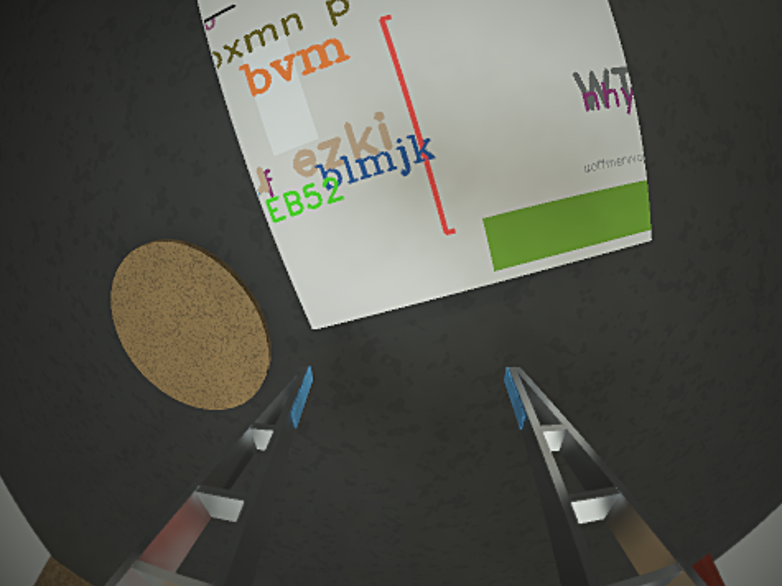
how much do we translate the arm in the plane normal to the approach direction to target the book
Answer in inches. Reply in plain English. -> Translate 0.2 inches to the right and 2.7 inches up.
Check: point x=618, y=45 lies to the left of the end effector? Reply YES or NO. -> NO
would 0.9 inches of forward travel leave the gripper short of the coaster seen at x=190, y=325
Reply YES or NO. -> YES
